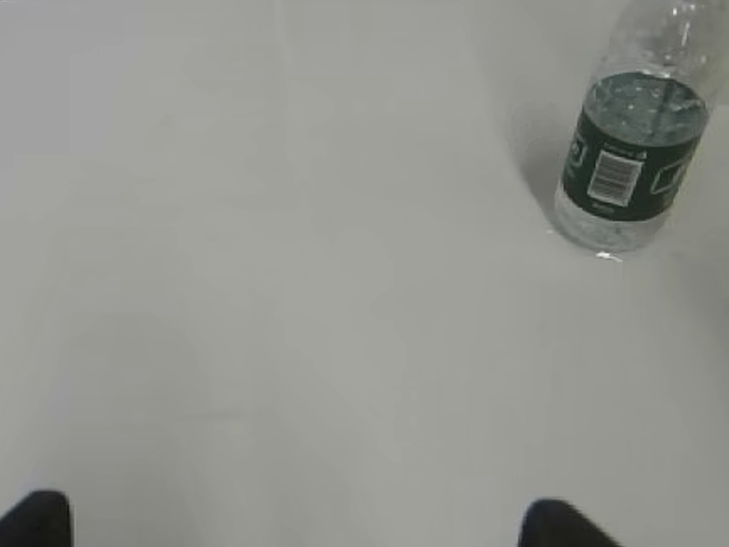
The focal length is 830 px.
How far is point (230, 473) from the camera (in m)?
0.390
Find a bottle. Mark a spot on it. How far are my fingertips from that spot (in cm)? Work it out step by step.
Where the fingertips would meet: pixel (301, 533), depth ≈ 12.0 cm
Bottle: pixel (653, 85), depth ≈ 40.1 cm
Forward = object depth − fingertip depth = 40.1 − 12.0 = 28.1 cm
Right of the fingertips ≈ 17.4 cm
Down from the fingertips ≈ -14.2 cm
Total distance = √(forward² + right² + down²) = √(28.1² + 17.4² + (-14.2)²) = 36.0 cm
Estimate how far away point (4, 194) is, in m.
0.522
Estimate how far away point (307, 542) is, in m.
0.367
